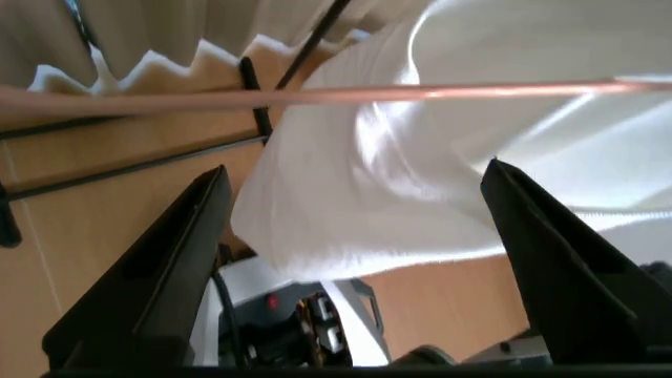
Distance from camera: which is greater, point 72,17 or point 39,176?
point 39,176
Could you estimate how far point 438,299 is from the camera, in millimeters? Leave out the unit.
1345
Is point 43,123 in front of point 165,71, as seen from the camera? Yes or no?
Yes.
Estimate the distance from the camera to point 452,337. I need it in millimeters. Leave out the unit.
1330
Depth estimate for point 98,229, please. I need it in millimeters. Leave out the unit.
949
